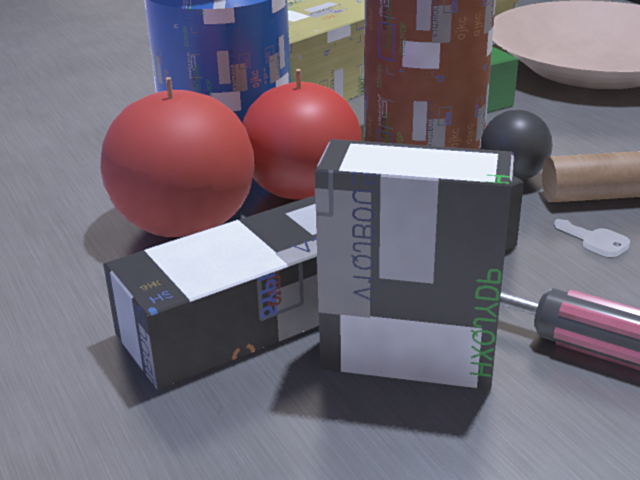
- point-to-point distance the key near (x=597, y=239)–the box near (x=411, y=259): 15.5 cm
- point-to-point distance the point at (x=231, y=160)–the ball near (x=520, y=140): 16.0 cm
- point-to-point distance the point at (x=339, y=137)–the point at (x=162, y=142): 9.5 cm
- point-to-point distance the point at (x=524, y=33)–the point at (x=188, y=199): 37.6 cm
- point-to-point distance the point at (x=23, y=206)–the point at (x=236, y=331): 19.0 cm
- the ball near (x=520, y=140) z distance from camera: 48.1 cm
- camera range to the box near (x=411, y=259): 33.0 cm
